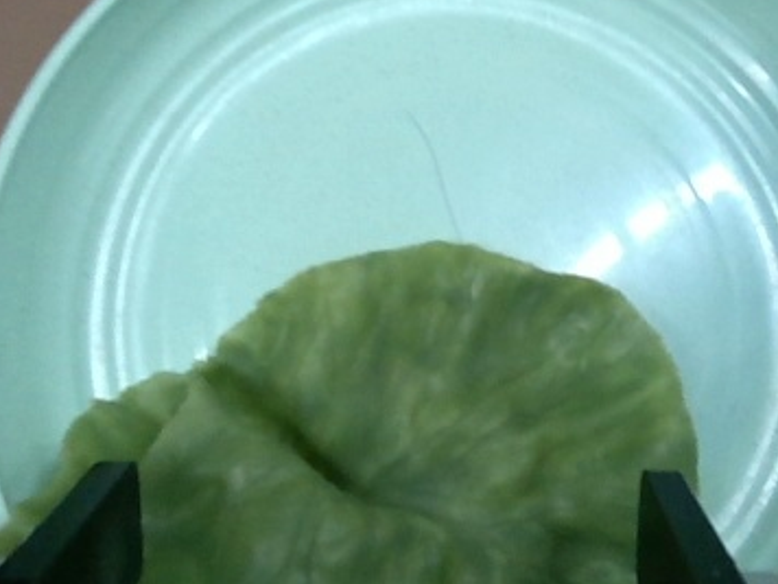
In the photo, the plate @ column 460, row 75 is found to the right of the gripper.
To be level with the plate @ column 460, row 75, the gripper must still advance 0.05 m.
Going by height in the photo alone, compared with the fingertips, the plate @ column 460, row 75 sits higher.
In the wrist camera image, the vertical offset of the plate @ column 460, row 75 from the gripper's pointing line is 0.09 m up.
